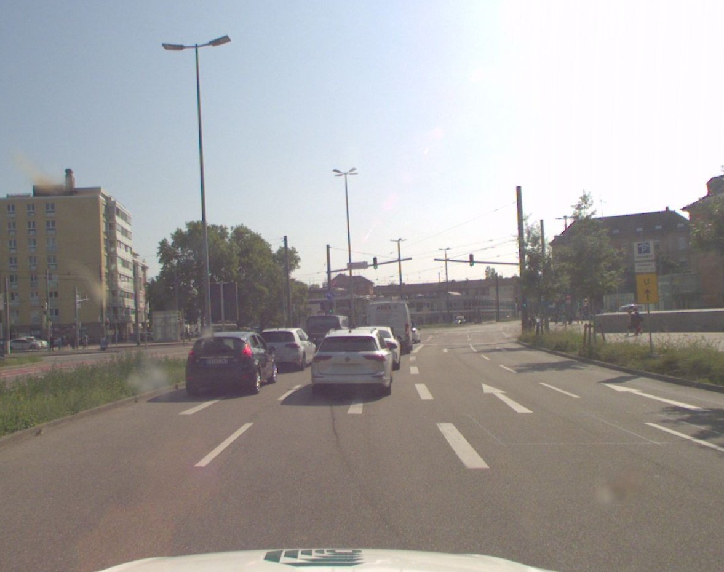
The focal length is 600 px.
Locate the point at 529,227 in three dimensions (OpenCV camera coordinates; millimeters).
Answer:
(9378, -3225, 35628)

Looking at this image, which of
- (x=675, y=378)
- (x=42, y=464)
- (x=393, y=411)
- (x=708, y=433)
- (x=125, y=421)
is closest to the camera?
(x=42, y=464)

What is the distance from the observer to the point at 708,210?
13.1m

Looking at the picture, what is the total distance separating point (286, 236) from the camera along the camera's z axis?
126 feet

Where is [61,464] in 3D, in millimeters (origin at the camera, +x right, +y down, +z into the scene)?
(-3397, 1984, 6300)

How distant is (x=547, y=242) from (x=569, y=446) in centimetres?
2941

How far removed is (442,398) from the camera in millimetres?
12113

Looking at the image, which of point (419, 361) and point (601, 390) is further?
point (419, 361)

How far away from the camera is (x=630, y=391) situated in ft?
43.0

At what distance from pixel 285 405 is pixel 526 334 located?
2973 centimetres

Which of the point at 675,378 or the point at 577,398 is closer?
the point at 577,398

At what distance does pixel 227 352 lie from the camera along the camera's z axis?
12987mm

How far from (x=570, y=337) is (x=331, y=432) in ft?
72.3

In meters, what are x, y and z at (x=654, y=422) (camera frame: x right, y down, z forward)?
(4.28, 2.02, 9.23)

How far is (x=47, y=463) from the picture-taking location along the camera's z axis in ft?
20.6

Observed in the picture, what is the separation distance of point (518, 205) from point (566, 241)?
67.0 feet

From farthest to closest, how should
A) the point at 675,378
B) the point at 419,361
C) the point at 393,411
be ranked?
1. the point at 419,361
2. the point at 675,378
3. the point at 393,411

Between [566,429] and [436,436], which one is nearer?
[436,436]

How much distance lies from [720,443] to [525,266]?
29460mm

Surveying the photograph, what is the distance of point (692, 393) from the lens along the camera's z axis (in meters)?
12.7

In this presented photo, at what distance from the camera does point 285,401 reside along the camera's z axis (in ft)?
39.1

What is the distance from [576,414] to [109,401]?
844cm

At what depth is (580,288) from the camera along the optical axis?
24361mm
